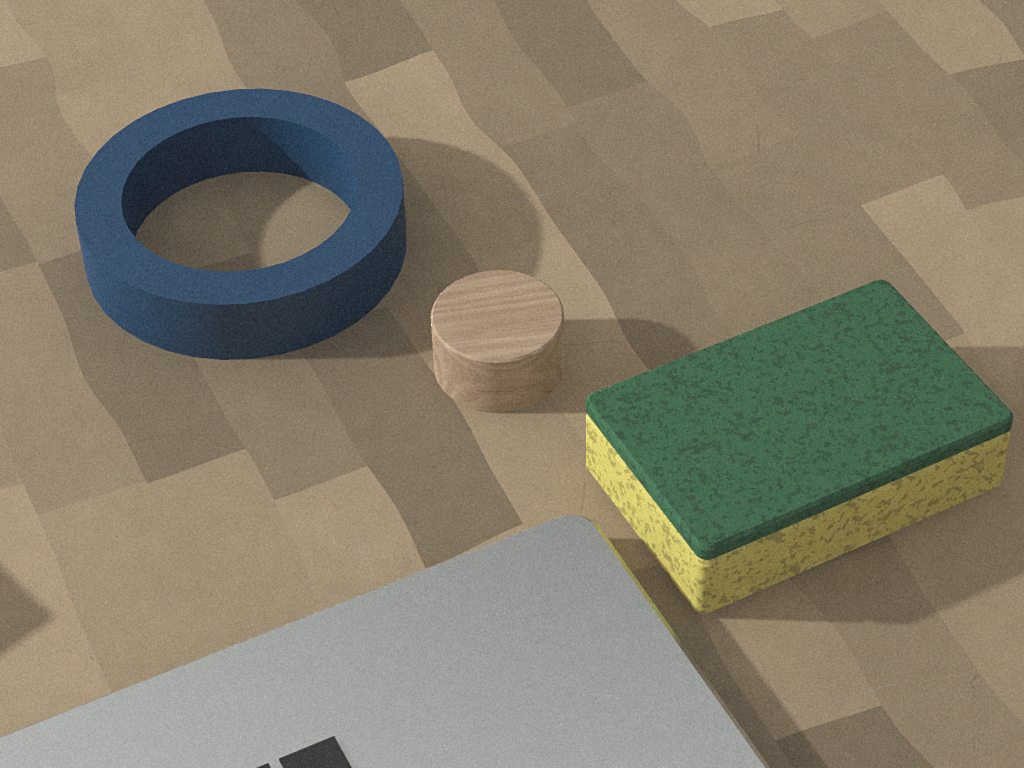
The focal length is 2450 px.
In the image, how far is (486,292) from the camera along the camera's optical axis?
758mm

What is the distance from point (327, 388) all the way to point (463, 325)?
4.9 centimetres

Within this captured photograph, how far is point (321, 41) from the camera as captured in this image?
0.885m

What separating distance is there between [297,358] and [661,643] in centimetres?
16.7

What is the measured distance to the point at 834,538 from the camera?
700 millimetres

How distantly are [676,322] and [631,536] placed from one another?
0.091m

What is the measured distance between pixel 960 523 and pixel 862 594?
0.041 m

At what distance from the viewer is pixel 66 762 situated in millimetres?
649

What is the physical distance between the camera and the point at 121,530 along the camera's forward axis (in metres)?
0.722

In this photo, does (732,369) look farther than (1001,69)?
No

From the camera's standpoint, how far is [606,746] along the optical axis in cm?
64.9

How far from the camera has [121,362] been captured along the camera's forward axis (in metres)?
0.772

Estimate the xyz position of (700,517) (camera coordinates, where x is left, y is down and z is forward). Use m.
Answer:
(-0.052, 0.037, 0.681)

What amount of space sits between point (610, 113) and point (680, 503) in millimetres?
212

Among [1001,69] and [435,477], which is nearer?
[435,477]

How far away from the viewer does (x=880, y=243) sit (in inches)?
31.61

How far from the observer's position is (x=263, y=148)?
2.715ft

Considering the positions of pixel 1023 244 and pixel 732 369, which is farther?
pixel 1023 244

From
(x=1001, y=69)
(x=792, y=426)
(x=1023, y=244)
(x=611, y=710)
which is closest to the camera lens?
(x=611, y=710)

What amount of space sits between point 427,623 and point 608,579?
5.3 centimetres

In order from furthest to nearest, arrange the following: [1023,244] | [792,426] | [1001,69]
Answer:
[1001,69]
[1023,244]
[792,426]

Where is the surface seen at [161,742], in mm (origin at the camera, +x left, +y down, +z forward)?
(93, 96, 653)

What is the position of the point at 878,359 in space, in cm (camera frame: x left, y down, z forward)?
(-10.8, -0.7, 72.3)
